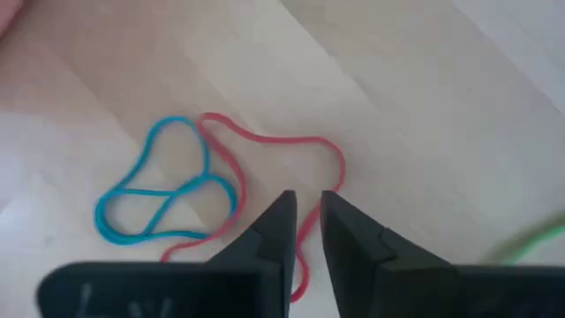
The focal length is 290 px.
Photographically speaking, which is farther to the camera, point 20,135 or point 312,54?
point 20,135

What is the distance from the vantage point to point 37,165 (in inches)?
5.78

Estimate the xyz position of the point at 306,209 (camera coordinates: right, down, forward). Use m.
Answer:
(0.012, 0.023, 0.129)

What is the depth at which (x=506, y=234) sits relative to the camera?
117mm

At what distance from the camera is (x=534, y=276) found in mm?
34

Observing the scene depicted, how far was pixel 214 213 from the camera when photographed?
0.442 ft

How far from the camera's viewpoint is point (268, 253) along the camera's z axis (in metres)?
0.061

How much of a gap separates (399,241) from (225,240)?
0.293ft

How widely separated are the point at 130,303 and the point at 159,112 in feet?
0.378

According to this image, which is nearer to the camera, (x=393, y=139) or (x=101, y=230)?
(x=393, y=139)

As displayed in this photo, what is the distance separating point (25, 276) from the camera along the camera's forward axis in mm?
152

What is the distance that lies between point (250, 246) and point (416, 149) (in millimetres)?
89

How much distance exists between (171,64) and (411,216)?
128 millimetres

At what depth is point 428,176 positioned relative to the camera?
0.120 meters

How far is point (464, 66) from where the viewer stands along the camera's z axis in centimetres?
11.6

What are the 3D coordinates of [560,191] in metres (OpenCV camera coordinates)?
(0.112, 0.013, 0.113)
